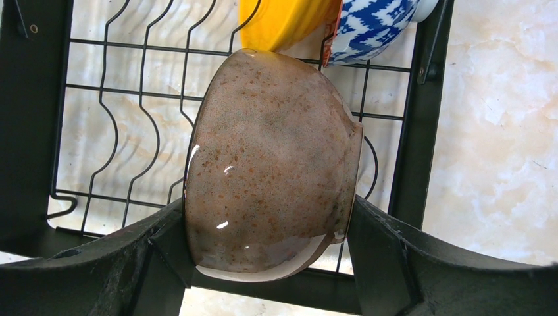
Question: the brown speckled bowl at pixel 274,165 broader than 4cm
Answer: yes

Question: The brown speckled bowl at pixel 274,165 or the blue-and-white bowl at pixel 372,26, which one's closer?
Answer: the brown speckled bowl

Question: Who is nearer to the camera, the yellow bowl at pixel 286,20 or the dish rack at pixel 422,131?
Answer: the yellow bowl

